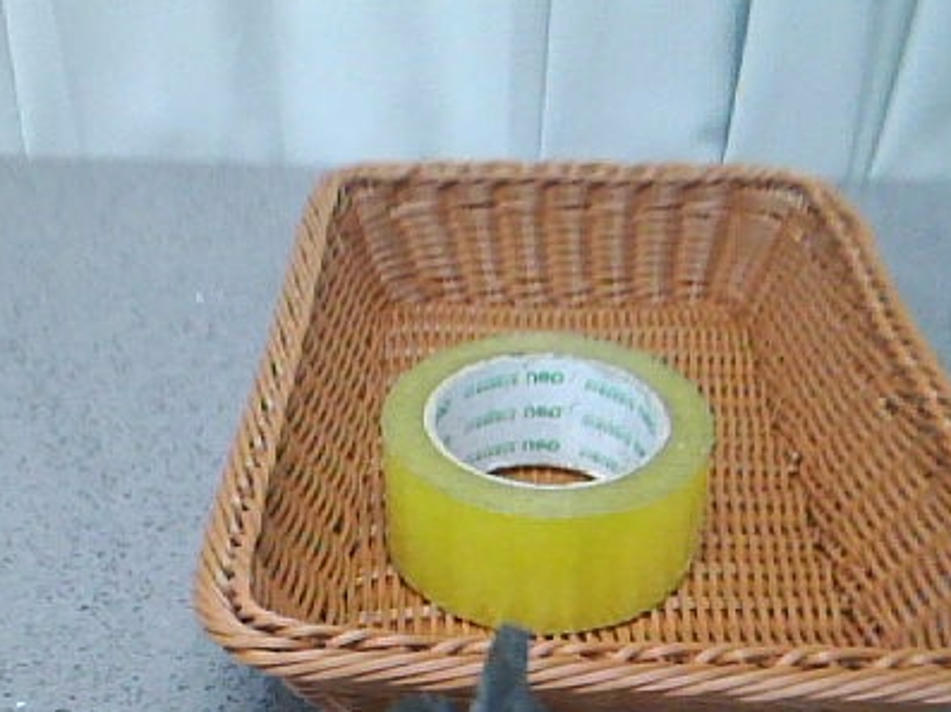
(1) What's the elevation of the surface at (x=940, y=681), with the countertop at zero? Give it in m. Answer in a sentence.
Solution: Relative to the countertop, the height of the surface at (x=940, y=681) is 0.066 meters.
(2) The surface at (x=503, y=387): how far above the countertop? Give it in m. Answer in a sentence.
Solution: Relative to the countertop, the height of the surface at (x=503, y=387) is 0.054 meters.
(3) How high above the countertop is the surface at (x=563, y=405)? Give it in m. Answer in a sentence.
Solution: The surface at (x=563, y=405) is 0.047 meters above the countertop.
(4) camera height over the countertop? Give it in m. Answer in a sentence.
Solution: The camera is 0.274 meters above the countertop.
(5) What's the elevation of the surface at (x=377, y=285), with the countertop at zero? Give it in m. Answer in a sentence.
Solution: The surface at (x=377, y=285) is 0.024 meters above the countertop.
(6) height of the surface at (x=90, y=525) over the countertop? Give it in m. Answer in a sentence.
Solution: Relative to the countertop, the height of the surface at (x=90, y=525) is 0.000 meters.
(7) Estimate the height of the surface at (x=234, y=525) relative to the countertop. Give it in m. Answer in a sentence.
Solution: The surface at (x=234, y=525) is 0.067 meters above the countertop.
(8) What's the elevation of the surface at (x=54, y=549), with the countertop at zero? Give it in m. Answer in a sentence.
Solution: The surface at (x=54, y=549) is 0.000 meters above the countertop.
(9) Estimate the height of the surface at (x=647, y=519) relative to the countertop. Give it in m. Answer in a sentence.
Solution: The surface at (x=647, y=519) is 0.058 meters above the countertop.
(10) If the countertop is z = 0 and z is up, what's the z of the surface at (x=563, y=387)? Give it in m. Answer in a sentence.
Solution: Relative to the countertop, the height of the surface at (x=563, y=387) is 0.054 meters.
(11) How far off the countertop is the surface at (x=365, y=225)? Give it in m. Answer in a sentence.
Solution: The surface at (x=365, y=225) is 0.047 meters above the countertop.
